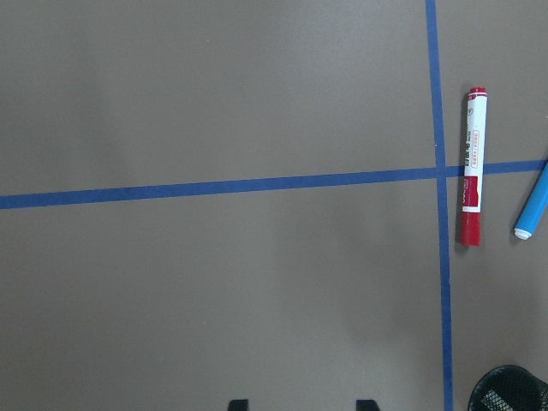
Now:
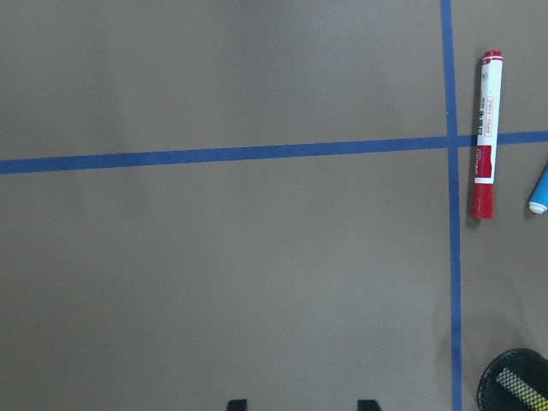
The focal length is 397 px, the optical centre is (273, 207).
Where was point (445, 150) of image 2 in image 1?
[434, 180]
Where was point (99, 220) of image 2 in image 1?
[105, 251]
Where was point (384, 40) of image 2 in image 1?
[376, 78]
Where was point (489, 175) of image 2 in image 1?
[476, 204]
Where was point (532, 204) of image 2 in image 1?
[517, 230]
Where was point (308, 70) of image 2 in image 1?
[304, 107]
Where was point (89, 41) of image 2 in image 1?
[96, 81]
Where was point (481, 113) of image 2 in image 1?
[468, 145]
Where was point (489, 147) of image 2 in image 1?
[475, 178]
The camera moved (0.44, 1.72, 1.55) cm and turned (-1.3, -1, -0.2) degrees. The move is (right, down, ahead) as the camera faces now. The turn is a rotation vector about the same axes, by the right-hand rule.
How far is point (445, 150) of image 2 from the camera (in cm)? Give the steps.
Match in image 1: (434, 180)
Lens distortion: small
Without the rotation = (434, 180) rotated by (1.3, 1, 0.2) degrees = (443, 171)
Shift in y = 171 − 150 = 21 px
Pixels from centre = 171 − 207 = -36 px
Depth = (focal length × move down − pixels from centre × move ahead) / shift = (397 × 1.72 − (-36) × 1.55) / 21 = (682.84 − (-55.8)) / 21 = 738.64 / 21 = 35.2 cm
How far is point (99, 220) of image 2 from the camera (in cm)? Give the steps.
Match in image 1: (105, 251)
Lens distortion: small
Without the rotation = (105, 251) rotated by (1.3, 1, 0.2) degrees = (113, 241)
Shift in y = 241 − 220 = 21 px
Pixels from centre = 241 − 207 = 34 px
Depth = (focal length × move down − pixels from centre × move ahead) / shift = (397 × 1.72 − 34 × 1.55) / 21 = (682.84 − 52.7) / 21 = 630.14 / 21 = 30.0 cm
